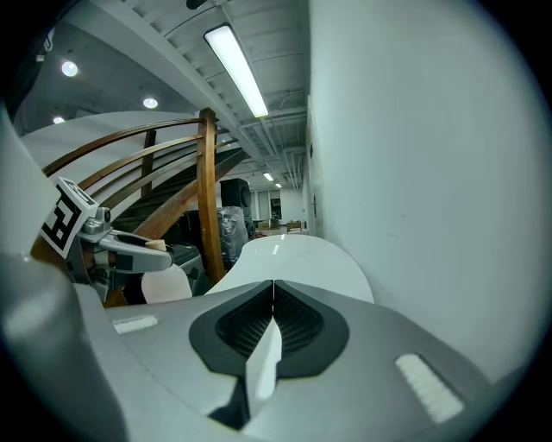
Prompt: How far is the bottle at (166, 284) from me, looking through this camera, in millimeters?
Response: 137 mm

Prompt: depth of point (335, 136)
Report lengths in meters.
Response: 0.60 m

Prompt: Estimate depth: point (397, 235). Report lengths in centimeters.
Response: 24 cm

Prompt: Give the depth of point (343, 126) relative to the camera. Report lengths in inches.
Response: 18 in

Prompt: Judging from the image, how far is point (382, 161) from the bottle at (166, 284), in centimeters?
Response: 50 cm

